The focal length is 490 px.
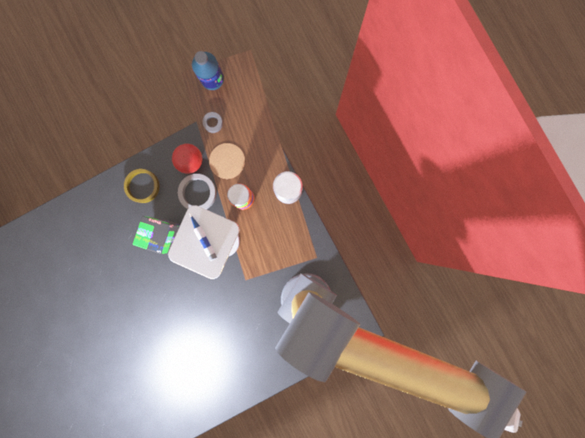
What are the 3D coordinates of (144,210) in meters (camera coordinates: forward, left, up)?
(1.357, 0.409, 0.024)

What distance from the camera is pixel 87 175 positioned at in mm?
2318

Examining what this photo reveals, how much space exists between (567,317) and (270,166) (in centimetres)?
169.9

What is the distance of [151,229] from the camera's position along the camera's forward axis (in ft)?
3.82

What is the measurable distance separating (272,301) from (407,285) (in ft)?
3.62

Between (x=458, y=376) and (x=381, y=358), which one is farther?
(x=458, y=376)

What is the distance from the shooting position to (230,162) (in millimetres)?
1355

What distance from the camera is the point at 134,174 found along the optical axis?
134.6 centimetres

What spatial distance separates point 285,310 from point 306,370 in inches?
15.47

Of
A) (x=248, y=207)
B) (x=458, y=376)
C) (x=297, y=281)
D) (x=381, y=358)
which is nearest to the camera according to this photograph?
(x=381, y=358)

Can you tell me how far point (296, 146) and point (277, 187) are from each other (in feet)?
3.61

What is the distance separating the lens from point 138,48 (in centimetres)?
234.0

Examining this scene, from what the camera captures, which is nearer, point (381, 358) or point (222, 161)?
point (381, 358)

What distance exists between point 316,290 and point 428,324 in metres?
1.27

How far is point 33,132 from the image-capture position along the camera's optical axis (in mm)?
2330

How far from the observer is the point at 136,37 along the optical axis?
92.21 inches

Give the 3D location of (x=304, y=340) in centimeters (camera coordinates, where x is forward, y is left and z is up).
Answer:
(81.1, -2.0, -20.0)

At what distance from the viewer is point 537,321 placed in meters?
2.26

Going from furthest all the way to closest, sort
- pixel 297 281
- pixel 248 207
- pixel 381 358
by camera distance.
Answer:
pixel 248 207 → pixel 297 281 → pixel 381 358

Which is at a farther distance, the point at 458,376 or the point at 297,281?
the point at 297,281

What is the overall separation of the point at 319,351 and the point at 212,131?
2.468 feet

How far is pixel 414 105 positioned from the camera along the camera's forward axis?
1.28m

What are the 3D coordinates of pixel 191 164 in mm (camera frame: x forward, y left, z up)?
(1295, 266, 143)
